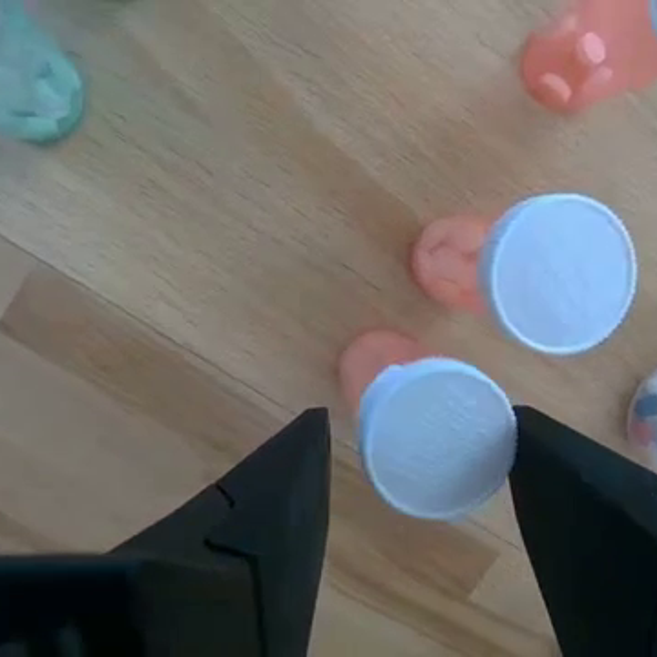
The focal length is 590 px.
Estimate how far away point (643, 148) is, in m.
0.16
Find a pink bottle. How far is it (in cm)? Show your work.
Pixel: (437, 435)
Edges: (357, 441), (508, 397)
Size in the image = √((508 − 357)² + (441 − 397)²) = 157 px
Actual size ≈ 2.5 cm
Distance = focal length × actual size ÷ size in the image = 590 × 2.5 ÷ 157 = 9.4 cm
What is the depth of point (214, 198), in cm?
14.3
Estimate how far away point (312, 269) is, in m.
0.15
